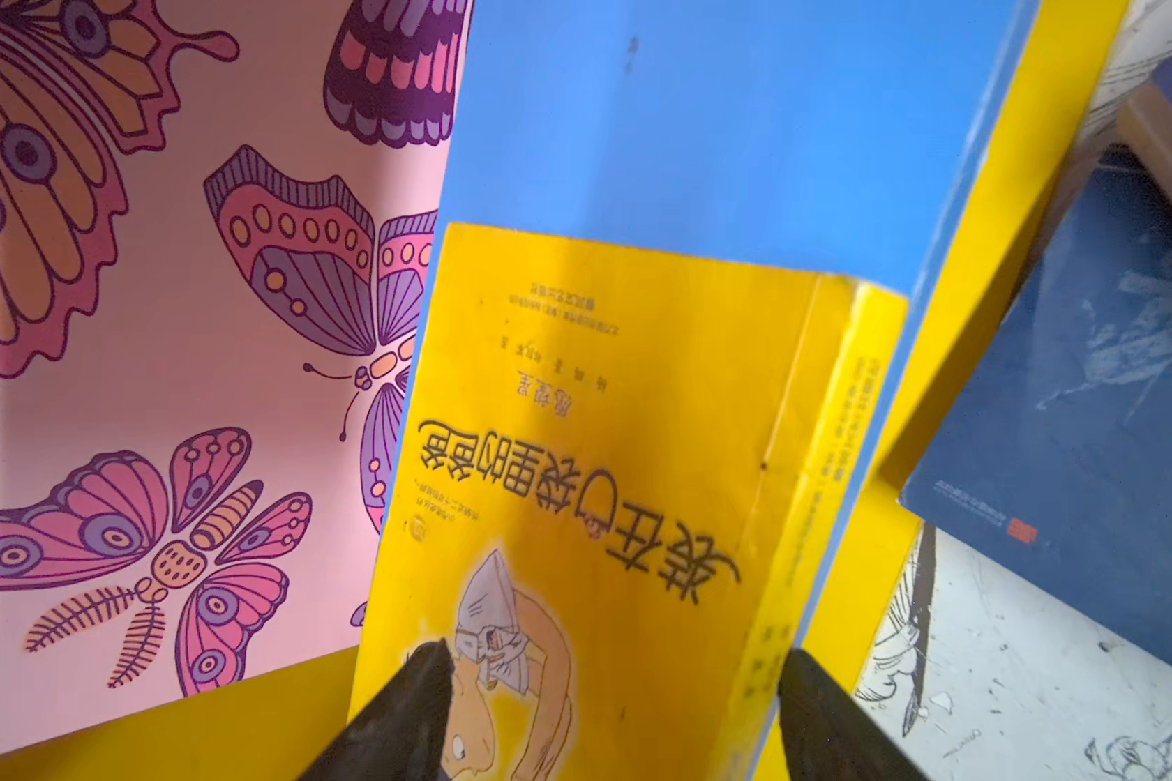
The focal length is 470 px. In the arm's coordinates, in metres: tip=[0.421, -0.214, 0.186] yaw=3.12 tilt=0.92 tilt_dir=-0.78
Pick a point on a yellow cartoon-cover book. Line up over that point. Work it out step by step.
Yellow cartoon-cover book: pixel (644, 396)
Going straight down, the gripper lands at: (615, 675)
Gap right in the image ≈ 0.003 m
Gap up in the image ≈ 0.054 m
Image right, in the arm's axes = (cos(yaw), sin(yaw)) = (cos(3.12), sin(3.12)) = (-1.000, 0.022)
Image up, in the arm's axes = (-sin(yaw), cos(yaw)) = (-0.022, -1.000)
Move = gap right * image right + gap up * image up = 0.003 * (-1.000, 0.022) + 0.054 * (-0.022, -1.000) = (-0.004, -0.054) m
Goal = tip + move = (0.421, -0.214) + (-0.004, -0.054) = (0.417, -0.268) m
Length of the move = sqrt((-0.004)^2 + (-0.054)^2) = 0.054 m
Lined up already (within 0.02 m)? 0.054 >= 0.02, so no
